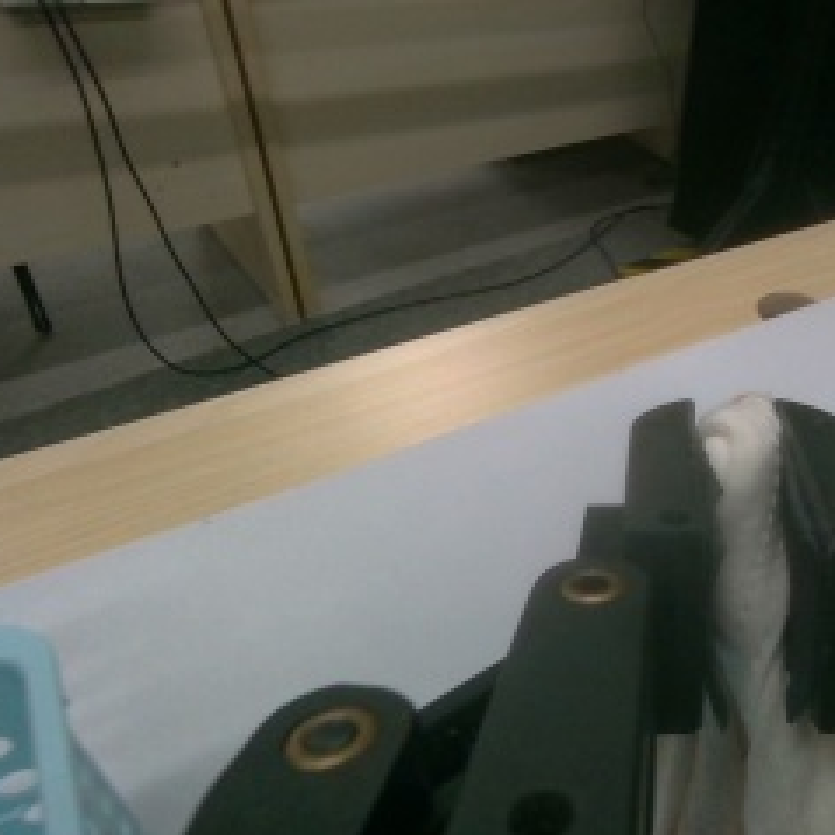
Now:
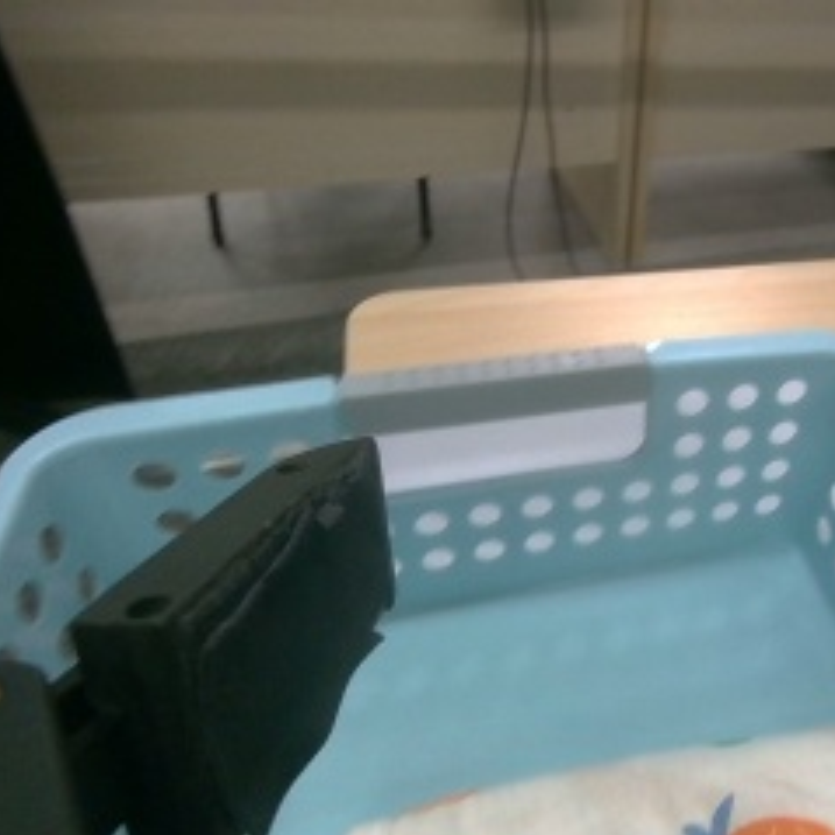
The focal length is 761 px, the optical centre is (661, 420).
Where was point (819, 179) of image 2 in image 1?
[506, 187]
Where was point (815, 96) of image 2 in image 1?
[462, 111]
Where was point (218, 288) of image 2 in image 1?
out of view
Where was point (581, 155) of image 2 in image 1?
[208, 211]
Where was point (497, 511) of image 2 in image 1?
out of view
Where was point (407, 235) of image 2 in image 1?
[19, 330]
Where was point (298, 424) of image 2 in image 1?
out of view
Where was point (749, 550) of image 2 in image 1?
out of view
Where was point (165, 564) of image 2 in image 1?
on the gripper
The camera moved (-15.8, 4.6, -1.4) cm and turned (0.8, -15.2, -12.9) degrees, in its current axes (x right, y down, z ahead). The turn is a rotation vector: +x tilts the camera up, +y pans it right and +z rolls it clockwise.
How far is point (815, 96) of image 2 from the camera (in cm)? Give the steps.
Match in image 1: (462, 111)
Lens distortion: small
With the camera's turn undone = (462, 111) rotated by (-0.8, 15.2, 12.9) degrees = (737, 116)
Disparity in x = 737 - 815 = -78 px
Pixels from centre = 737 - 661 = 76 px
Depth = (focal length × move right - pixels from centre × move ahead) / disparity = (761 × (-15.8) - 76 × (-1.4)) / (-78) = (-12023.8 - (-106.4)) / (-78) = -11917.4 / (-78) = 152.8 cm
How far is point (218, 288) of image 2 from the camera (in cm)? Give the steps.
Match in image 1: out of view, so can't triangulate
Estimated depth ≈ 141.2 cm
